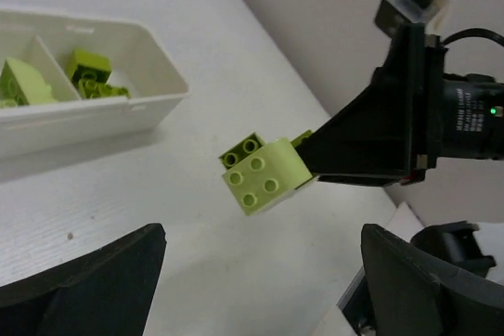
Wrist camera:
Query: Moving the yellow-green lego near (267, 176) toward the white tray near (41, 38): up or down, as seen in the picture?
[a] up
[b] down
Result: a
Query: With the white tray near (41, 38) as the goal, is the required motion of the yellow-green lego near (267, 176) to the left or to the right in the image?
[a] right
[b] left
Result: b
